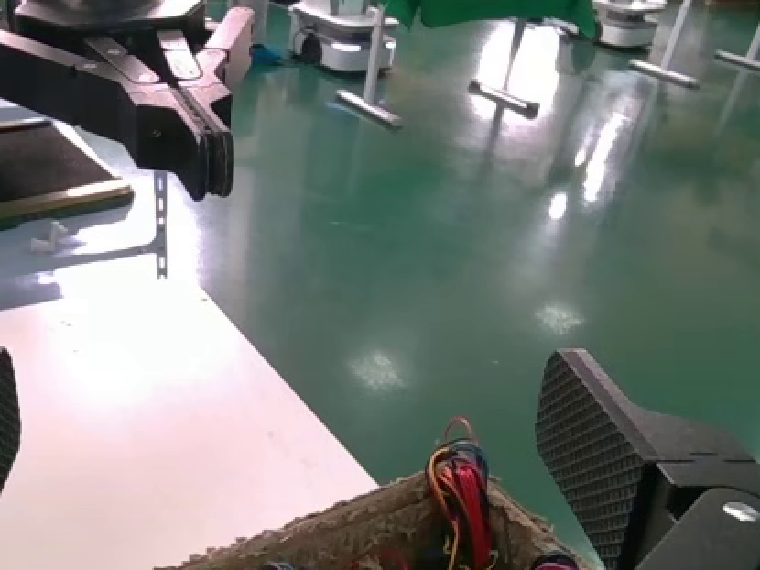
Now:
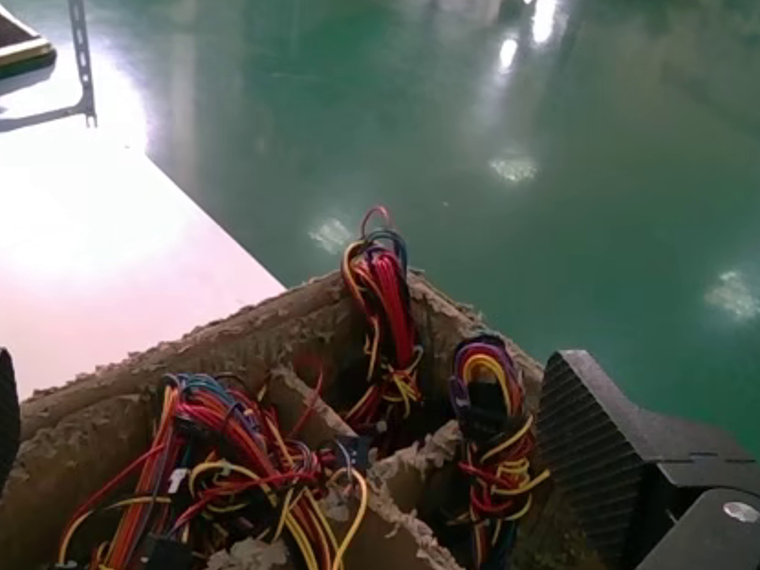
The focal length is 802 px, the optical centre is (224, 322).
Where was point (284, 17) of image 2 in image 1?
[345, 166]
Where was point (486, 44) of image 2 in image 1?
[536, 205]
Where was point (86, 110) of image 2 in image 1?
[158, 250]
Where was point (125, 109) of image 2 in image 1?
[190, 246]
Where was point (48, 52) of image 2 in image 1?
[127, 192]
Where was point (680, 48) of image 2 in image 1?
[730, 221]
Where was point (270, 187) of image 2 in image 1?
[324, 330]
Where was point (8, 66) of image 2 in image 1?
[89, 204]
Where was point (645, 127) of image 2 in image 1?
[695, 296]
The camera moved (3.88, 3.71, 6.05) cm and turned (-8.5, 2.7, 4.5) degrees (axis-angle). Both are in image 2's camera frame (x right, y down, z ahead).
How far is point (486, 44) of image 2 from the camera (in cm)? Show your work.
Same point in image 1: (536, 205)
Lens distortion: small
With the camera's turn undone = (536, 205) rotated by (8.5, -2.7, -4.5) degrees = (488, 60)
Parallax in y = 60 − 44 = 16 px
Pixels from centre = 60 − 322 = -262 px
Depth = (focal length × move down − pixels from centre × move ahead) ÷ parallax = (802 × 3.71 − (-262) × 6.05) ÷ 16 = (2975.42 − (-1585.1)) ÷ 16 = 4560.52 ÷ 16 = 285.0 cm
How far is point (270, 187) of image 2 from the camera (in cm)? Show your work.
Same point in image 1: (324, 330)
Lens distortion: small
With the camera's turn undone = (324, 330) rotated by (8.5, -2.7, -4.5) degrees = (282, 204)
Parallax in y = 204 − 187 = 17 px
Pixels from centre = 204 − 322 = -118 px
Depth = (focal length × move down − pixels from centre × move ahead) ÷ parallax = (802 × 3.71 − (-118) × 6.05) ÷ 17 = (2975.42 − (-713.9)) ÷ 17 = 3689.32 ÷ 17 = 217.0 cm
